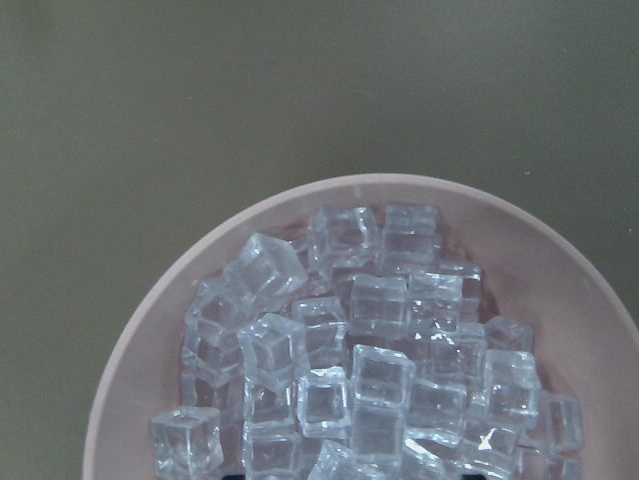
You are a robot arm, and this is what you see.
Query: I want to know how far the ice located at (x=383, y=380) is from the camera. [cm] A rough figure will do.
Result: ~19 centimeters
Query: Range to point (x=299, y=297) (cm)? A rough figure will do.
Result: ~20 centimeters
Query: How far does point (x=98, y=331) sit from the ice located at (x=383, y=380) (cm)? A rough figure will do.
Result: ~16 centimeters
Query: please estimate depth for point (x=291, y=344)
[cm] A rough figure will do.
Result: ~19 centimeters
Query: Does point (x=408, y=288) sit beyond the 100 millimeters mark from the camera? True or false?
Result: true
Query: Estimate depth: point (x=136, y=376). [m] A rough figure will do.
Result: ~0.17 meters
